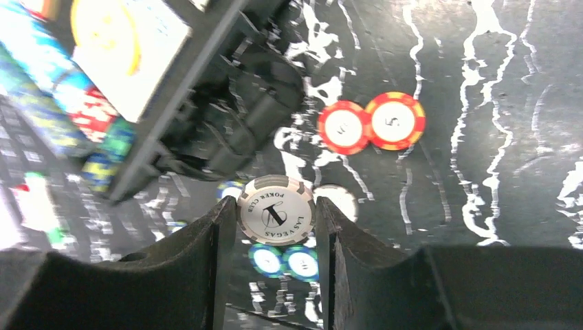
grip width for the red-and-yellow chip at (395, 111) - 3.5 cm
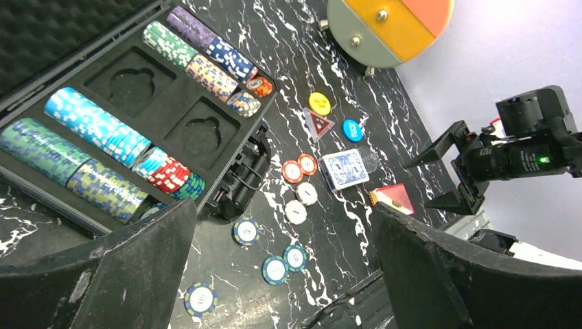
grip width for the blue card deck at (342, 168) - 6.4 cm
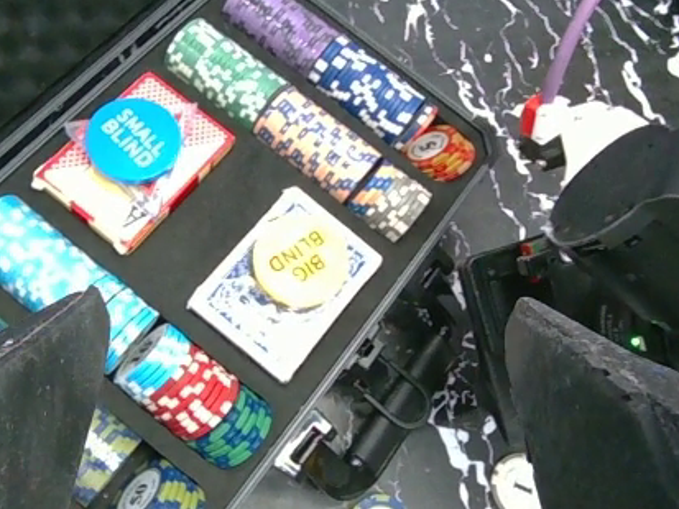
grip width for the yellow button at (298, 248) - 5.0 cm
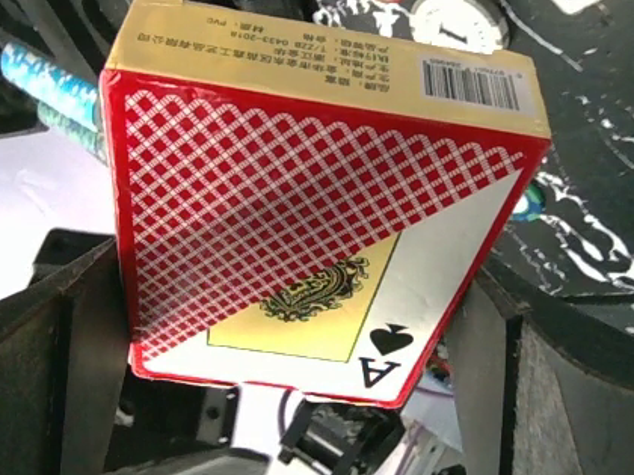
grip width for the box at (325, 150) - 6.1 cm
